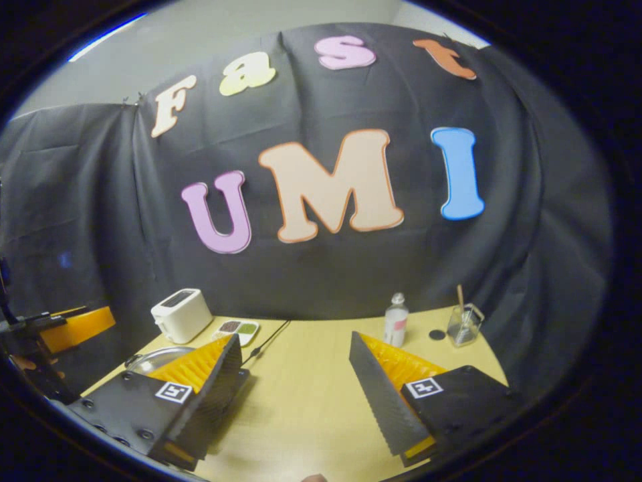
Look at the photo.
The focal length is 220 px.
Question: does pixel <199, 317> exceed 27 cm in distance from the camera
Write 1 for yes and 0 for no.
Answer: 1

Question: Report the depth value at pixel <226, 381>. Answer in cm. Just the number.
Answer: 8.9

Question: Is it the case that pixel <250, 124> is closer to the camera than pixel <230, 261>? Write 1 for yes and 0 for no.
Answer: 1

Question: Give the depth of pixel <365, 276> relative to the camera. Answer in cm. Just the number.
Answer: 66.5

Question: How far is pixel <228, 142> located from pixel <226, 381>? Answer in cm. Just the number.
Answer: 75.0

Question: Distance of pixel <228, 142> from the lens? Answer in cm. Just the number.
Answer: 61.1

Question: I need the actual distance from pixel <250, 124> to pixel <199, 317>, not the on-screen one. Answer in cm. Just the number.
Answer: 82.2

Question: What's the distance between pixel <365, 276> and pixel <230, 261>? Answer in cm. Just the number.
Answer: 47.6

